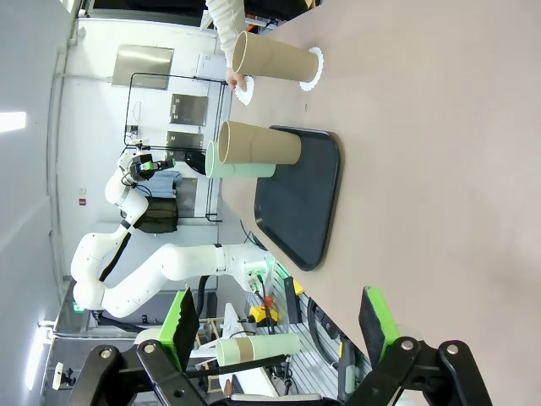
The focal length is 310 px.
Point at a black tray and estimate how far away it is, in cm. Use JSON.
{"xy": [293, 207], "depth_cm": 64.8}
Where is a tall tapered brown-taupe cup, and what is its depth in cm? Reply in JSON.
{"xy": [259, 55], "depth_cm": 50.5}
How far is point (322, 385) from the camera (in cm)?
77.0
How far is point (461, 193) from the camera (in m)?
0.29
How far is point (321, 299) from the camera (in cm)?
54.3
